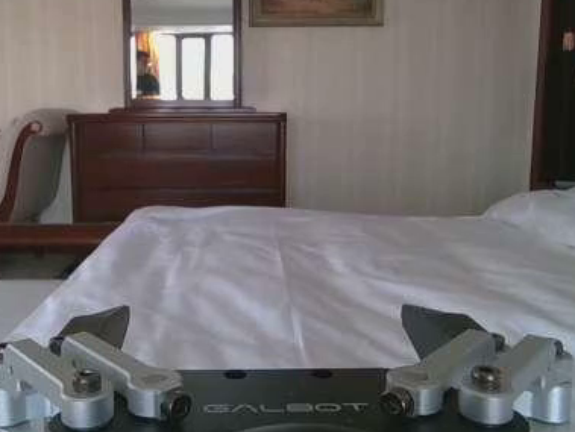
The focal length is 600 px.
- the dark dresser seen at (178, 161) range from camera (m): 3.09
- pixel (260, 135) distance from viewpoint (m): 3.12
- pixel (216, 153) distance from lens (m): 3.11
